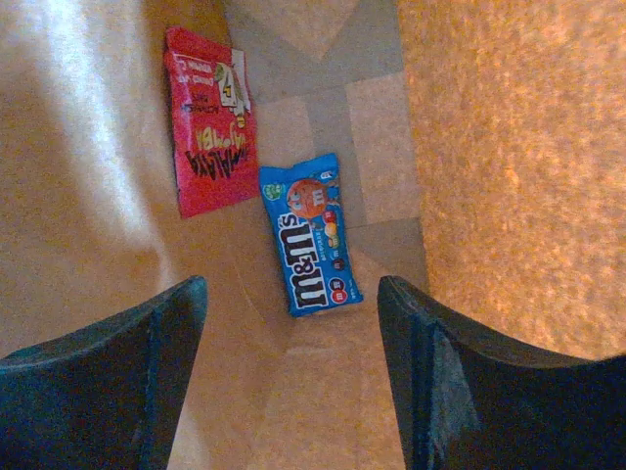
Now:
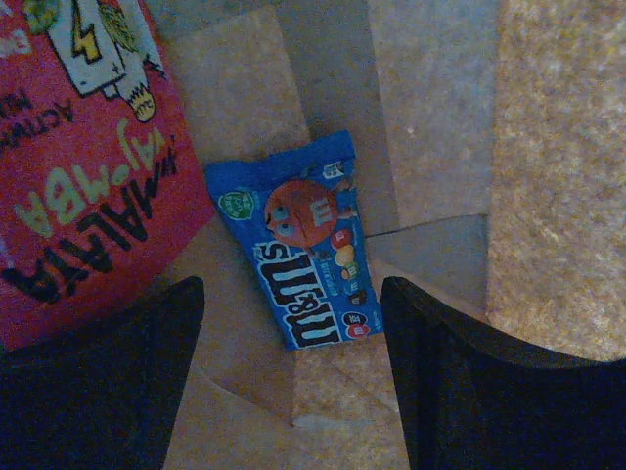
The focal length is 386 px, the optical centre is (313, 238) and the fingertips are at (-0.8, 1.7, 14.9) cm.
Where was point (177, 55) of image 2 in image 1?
[257, 112]
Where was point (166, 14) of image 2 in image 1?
[256, 94]
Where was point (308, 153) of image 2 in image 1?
[313, 164]
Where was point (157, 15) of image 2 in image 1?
[253, 93]
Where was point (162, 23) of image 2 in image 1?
[254, 97]
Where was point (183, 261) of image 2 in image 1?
[240, 210]
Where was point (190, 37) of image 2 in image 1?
[264, 104]
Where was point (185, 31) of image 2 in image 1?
[262, 102]
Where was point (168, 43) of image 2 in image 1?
[255, 105]
